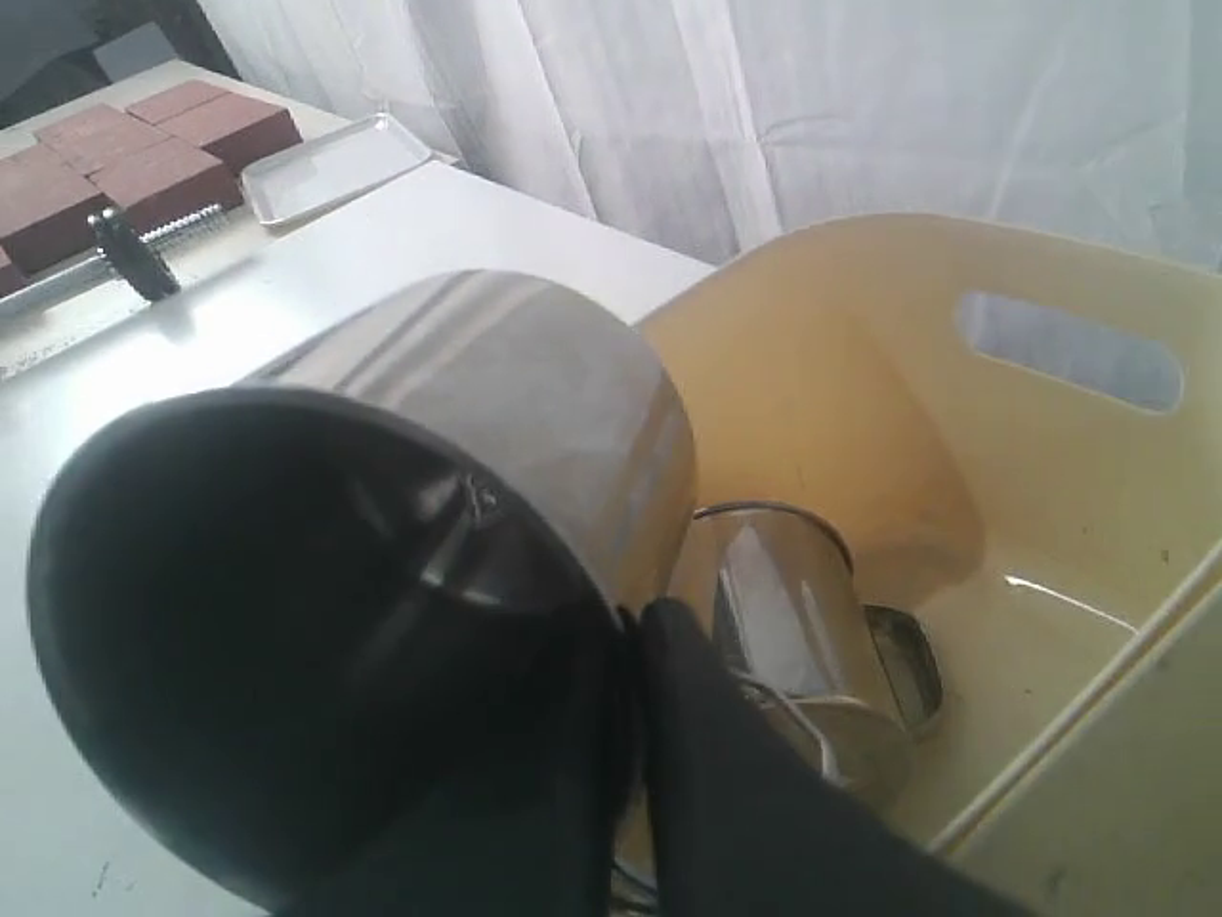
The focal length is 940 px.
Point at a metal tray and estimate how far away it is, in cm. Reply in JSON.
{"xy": [346, 170], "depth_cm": 102.9}
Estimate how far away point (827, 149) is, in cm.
54.8
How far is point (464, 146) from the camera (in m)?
1.060
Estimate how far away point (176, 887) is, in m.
0.339
